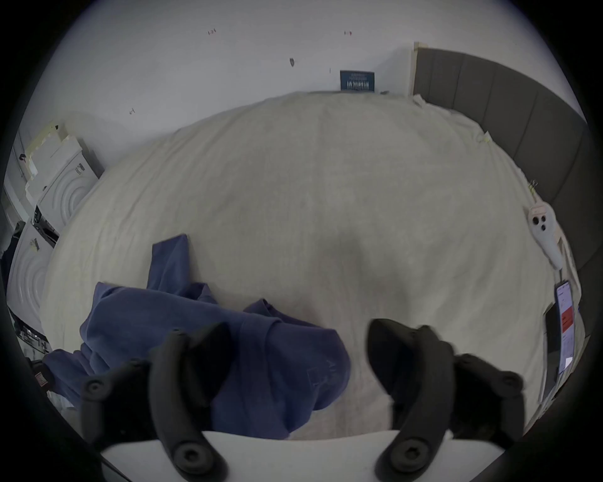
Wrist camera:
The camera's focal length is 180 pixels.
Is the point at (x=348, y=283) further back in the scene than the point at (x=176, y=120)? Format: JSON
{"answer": false}
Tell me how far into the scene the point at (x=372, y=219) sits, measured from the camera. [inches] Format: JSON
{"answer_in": 7.0}
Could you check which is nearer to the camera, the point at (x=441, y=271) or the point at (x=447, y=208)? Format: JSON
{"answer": "point at (x=441, y=271)"}
